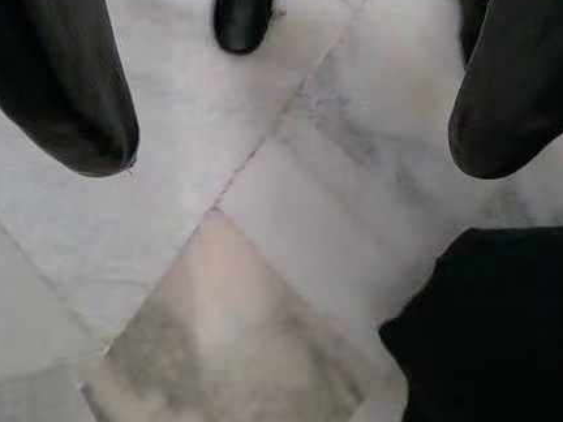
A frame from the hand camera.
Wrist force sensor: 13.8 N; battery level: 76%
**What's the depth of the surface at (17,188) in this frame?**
About 0.619 meters

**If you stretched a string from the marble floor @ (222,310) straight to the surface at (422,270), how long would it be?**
About 0.255 meters

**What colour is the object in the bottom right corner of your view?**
The object in the bottom right corner is black.

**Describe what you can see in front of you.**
I'm looking down at a pale, marble-like tiled floor with grey veining and thin seams between the tiles. Dark, rounded shapes reach in from the top and upper sides of the view. Another dark shape with an uneven edge fills the bottom right corner.

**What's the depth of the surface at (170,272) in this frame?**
About 0.638 meters

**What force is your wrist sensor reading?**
13.8 N

